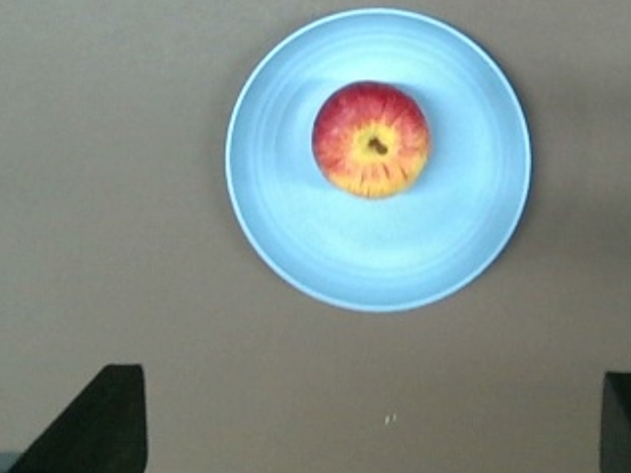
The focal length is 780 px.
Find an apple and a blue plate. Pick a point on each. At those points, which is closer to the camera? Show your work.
Apple: pixel (370, 134), depth ≈ 46.5 cm
Blue plate: pixel (392, 254), depth ≈ 53.1 cm
Compare the depths: 46.5 < 53.1
Answer: apple
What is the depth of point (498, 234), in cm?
51.8
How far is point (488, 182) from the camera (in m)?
0.523
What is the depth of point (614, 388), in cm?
14.2
